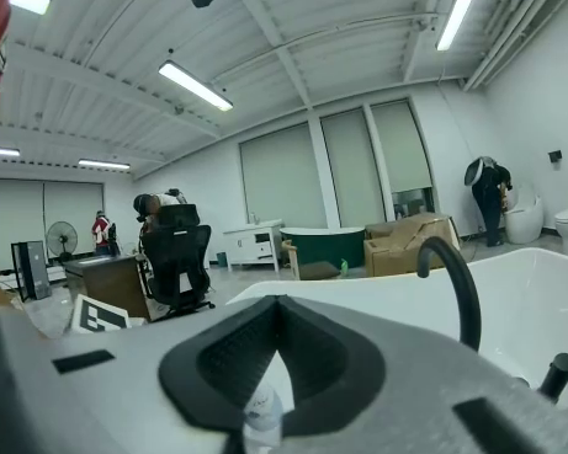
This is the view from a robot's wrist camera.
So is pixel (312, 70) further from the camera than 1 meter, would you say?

Yes.

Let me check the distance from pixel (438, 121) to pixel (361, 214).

2.13 meters.

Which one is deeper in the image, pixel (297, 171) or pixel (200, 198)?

Pixel (200, 198).

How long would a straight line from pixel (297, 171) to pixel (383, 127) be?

1.76 meters.

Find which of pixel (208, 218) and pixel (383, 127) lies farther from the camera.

Pixel (208, 218).

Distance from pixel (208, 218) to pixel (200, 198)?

0.53 meters.

